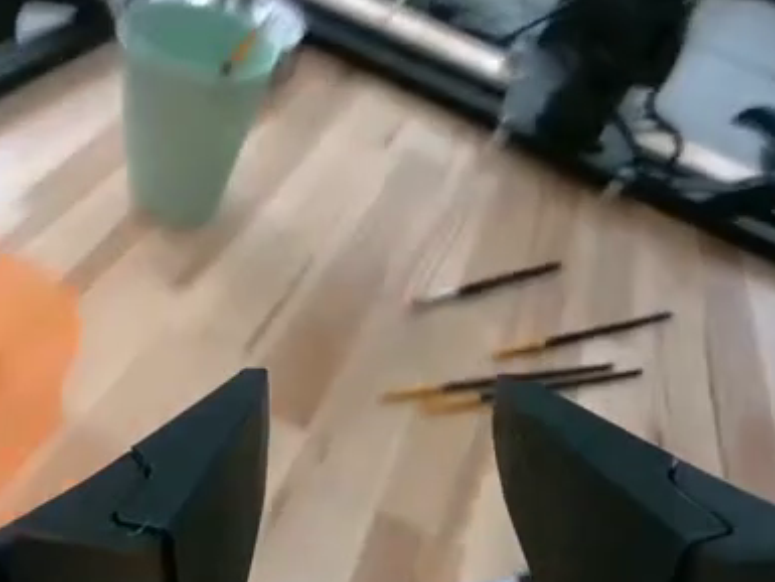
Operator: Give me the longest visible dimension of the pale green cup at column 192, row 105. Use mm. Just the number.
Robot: 119
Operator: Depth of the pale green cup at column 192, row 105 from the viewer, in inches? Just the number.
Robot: 13
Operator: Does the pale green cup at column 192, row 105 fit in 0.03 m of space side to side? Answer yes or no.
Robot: no
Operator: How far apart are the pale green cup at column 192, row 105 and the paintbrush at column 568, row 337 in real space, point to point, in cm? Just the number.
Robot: 27
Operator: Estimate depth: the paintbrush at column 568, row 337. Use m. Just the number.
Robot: 0.41
